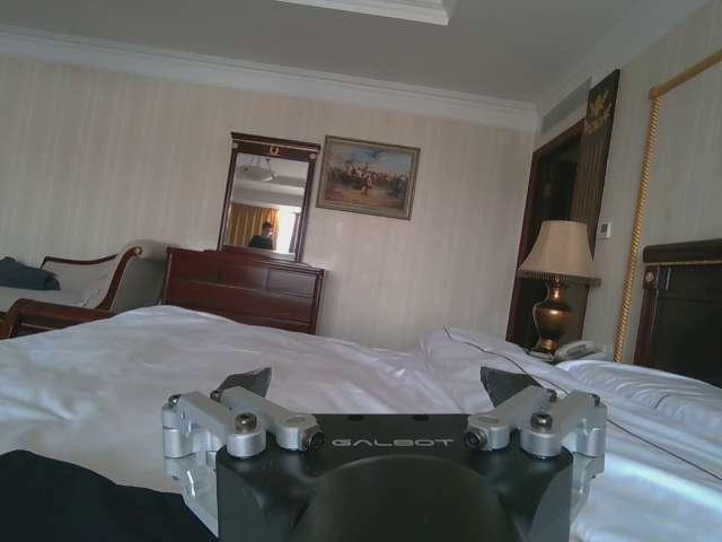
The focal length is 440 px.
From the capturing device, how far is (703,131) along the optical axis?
5.935 feet

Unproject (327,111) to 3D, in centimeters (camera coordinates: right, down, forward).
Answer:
(-23.9, -136.9, 369.1)

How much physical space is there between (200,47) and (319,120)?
1085mm

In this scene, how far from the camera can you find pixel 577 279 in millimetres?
2325

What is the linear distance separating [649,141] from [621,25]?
0.894 m

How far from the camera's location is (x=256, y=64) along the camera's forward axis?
12.010ft

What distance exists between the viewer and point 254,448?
119 millimetres

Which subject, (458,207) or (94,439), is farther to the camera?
(458,207)

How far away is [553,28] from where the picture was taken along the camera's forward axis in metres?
2.669

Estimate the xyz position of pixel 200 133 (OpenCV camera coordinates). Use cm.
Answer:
(-130.7, -118.4, 369.1)

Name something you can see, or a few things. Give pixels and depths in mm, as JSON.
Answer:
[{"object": "black clothes", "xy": [79, 504], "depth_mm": 401}]

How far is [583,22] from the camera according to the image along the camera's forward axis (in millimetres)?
2560

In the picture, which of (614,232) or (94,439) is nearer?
(94,439)

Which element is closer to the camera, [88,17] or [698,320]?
[698,320]

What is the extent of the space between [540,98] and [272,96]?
220.8 cm

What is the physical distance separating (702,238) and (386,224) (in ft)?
7.459

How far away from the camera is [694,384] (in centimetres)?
142.3

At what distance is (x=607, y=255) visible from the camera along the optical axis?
237.2cm
